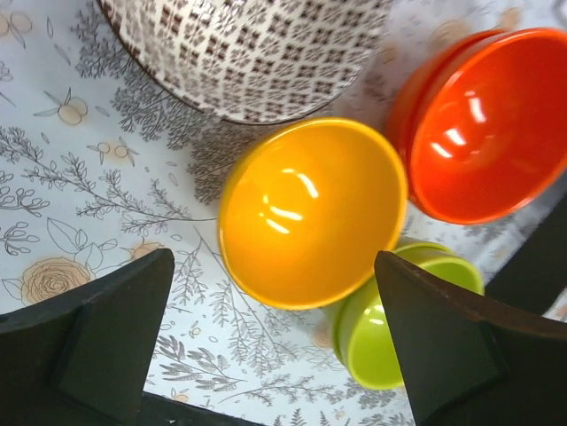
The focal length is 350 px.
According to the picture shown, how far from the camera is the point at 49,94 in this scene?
17.4 centimetres

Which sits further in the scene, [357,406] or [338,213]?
[357,406]

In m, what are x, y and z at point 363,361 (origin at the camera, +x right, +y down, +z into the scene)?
(0.063, 0.105, 0.251)

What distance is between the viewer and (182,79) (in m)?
0.133

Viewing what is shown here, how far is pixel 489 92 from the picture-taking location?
0.696 feet

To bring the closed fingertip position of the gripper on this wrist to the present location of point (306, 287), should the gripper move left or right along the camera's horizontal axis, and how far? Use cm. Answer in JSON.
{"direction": "right", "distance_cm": 2.0}

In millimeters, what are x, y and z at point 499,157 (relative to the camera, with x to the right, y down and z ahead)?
(149, -39, 229)

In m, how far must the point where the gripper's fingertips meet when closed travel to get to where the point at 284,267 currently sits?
0.067

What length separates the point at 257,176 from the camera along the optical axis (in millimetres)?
203

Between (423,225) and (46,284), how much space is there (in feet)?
0.922

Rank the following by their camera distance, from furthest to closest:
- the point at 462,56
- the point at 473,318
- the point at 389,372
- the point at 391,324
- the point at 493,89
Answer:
the point at 389,372 > the point at 493,89 > the point at 462,56 > the point at 391,324 > the point at 473,318

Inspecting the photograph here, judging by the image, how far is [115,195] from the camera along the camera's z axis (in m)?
0.203

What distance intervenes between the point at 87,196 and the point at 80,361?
0.140 meters

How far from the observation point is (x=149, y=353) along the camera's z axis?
0.124 meters

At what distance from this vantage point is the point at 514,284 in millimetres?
297

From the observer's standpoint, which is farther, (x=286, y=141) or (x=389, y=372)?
(x=389, y=372)

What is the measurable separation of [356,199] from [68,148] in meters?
0.167

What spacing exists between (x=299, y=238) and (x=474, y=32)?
0.192 meters

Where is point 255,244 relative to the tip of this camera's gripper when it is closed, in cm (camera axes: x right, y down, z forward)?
(-1.1, -0.1, 5.6)

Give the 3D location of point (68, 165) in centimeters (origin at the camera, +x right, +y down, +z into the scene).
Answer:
(-11.4, -2.8, 18.9)

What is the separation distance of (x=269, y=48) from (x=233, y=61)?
0.020m

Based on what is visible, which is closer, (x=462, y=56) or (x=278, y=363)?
(x=462, y=56)

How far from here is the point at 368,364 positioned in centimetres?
25.4

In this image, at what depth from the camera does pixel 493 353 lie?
70mm

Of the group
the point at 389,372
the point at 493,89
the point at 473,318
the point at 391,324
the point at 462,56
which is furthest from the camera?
the point at 389,372

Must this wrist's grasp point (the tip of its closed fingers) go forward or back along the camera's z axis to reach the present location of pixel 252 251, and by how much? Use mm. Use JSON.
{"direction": "forward", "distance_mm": 51}

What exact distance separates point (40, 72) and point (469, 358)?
0.696 ft
